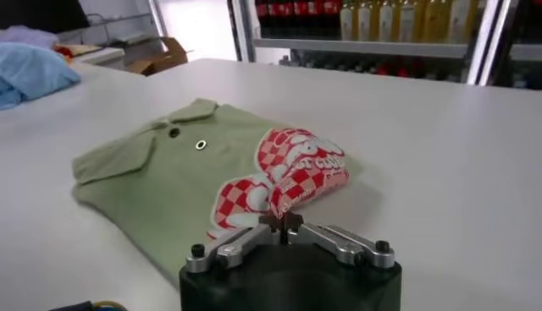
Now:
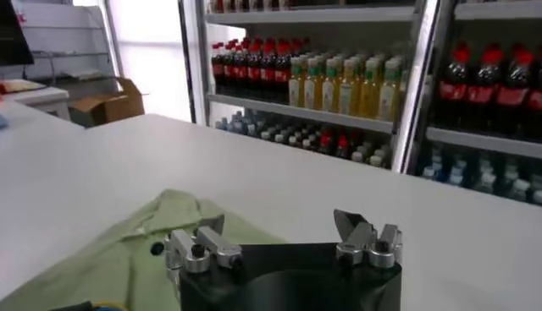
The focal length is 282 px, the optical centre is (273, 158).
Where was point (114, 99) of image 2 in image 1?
[162, 59]
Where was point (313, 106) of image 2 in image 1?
[369, 37]
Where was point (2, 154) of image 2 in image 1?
[82, 103]
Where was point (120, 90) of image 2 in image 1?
[166, 50]
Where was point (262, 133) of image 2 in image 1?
hidden
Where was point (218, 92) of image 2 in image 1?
[263, 36]
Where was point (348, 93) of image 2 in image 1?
[411, 15]
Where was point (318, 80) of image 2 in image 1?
[374, 6]
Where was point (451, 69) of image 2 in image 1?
out of view
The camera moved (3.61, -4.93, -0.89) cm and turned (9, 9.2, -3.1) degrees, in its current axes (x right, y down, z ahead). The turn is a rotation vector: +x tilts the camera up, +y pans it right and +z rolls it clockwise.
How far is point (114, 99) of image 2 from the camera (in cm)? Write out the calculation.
Same point in image 1: (162, 59)
Lens distortion: small
With the camera's turn undone = (162, 59) rotated by (-9, -9.2, 3.1) degrees = (117, 94)
Disparity in y = 94 − 99 = -5 px, too small to triangulate
Depth ≈ 251.6 cm
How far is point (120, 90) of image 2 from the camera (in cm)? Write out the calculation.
Same point in image 1: (166, 50)
Lens distortion: small
With the camera's turn undone = (166, 50) rotated by (-9, -9.2, 3.1) degrees = (122, 85)
Disparity in y = 85 − 90 = -5 px, too small to triangulate
Depth ≈ 295.1 cm
